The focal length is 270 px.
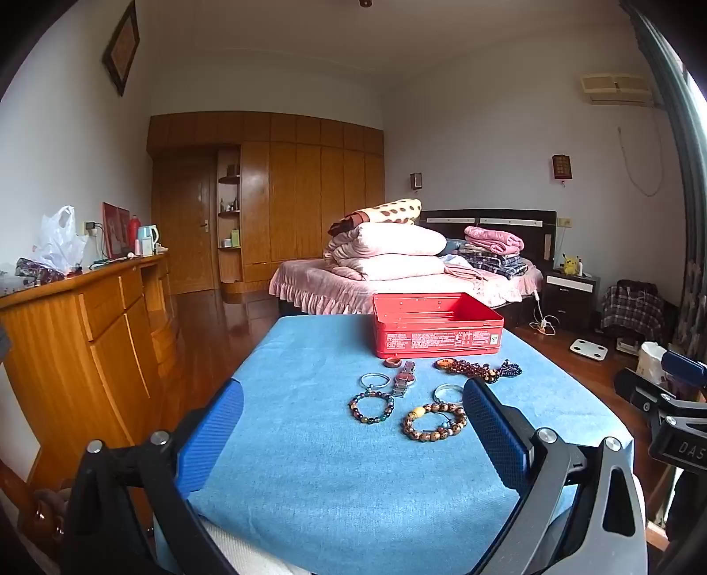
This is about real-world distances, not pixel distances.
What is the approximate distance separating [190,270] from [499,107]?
4596mm

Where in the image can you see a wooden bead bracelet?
[434, 423]

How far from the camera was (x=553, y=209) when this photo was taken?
79.43 inches

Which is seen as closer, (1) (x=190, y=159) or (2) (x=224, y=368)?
(2) (x=224, y=368)

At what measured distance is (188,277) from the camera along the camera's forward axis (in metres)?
3.429

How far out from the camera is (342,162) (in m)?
3.738

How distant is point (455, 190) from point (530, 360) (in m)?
3.148

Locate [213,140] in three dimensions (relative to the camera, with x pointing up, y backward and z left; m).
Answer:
(2.106, -2.752, 1.832)

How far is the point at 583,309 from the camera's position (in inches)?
63.99

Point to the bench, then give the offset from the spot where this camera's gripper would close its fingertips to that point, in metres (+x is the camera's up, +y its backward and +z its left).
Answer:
[283,442], offset (-0.125, -0.139, 0.079)

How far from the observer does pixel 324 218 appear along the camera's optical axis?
379.9cm

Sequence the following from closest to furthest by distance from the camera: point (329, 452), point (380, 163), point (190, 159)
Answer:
point (329, 452) < point (190, 159) < point (380, 163)

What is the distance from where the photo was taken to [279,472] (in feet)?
0.740

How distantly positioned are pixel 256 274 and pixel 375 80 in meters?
3.663

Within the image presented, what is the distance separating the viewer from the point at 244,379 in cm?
40.3

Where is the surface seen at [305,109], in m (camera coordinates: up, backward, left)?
(2.829, -3.249, 0.703)

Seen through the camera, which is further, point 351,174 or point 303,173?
point 351,174

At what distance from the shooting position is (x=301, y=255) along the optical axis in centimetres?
373.4

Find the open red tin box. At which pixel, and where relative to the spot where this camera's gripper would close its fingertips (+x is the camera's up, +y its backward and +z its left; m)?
[438,325], offset (-0.008, -0.331, -0.149)

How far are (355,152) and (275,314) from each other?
9.265 feet

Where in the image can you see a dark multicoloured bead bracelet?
(371, 407)

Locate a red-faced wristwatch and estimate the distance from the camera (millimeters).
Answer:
(404,379), 390 millimeters

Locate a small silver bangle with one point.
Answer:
[374,379]
